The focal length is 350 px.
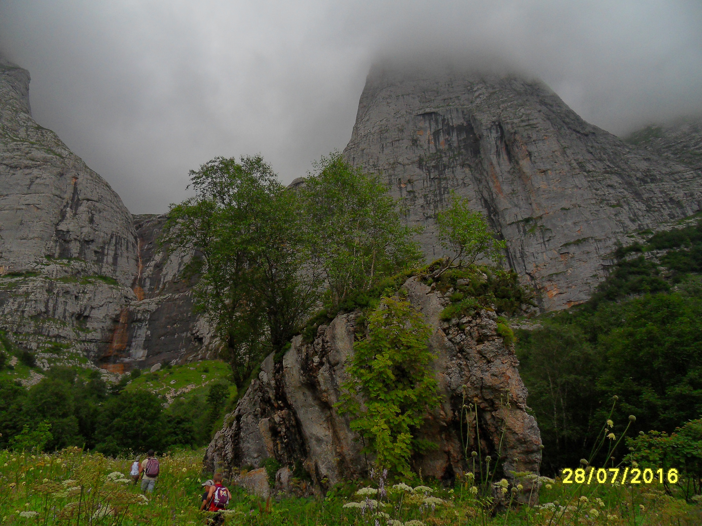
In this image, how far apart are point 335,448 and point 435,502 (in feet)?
27.6

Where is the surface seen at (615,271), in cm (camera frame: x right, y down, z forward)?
(5305, 173, 7056)

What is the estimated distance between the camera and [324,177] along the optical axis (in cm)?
2003

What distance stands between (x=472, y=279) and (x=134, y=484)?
12.9 m

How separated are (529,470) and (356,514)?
208 inches

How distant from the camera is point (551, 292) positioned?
77.2m

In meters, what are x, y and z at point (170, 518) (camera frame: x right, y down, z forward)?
(-3.01, 4.27, 5.86)

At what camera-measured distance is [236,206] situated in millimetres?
19719

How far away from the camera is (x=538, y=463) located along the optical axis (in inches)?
356

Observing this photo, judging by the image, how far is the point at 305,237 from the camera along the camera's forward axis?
58.7 feet

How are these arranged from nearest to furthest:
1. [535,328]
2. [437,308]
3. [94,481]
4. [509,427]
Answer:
1. [94,481]
2. [509,427]
3. [437,308]
4. [535,328]

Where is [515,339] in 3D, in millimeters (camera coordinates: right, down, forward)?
(5124, 2377, 10953)

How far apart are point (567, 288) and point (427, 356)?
80.3 m

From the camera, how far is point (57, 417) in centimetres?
3231

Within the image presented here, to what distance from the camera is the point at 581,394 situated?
23.9 metres

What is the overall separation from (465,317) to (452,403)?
266cm

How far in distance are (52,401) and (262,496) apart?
33.1 metres

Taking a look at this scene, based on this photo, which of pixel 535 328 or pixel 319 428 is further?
pixel 535 328

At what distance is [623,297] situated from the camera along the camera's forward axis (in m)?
61.1

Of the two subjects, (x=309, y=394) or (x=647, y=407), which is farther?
(x=647, y=407)

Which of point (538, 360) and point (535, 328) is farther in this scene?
point (535, 328)

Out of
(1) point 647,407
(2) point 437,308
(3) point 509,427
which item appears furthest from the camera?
(1) point 647,407

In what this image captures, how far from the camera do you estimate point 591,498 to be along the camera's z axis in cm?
515
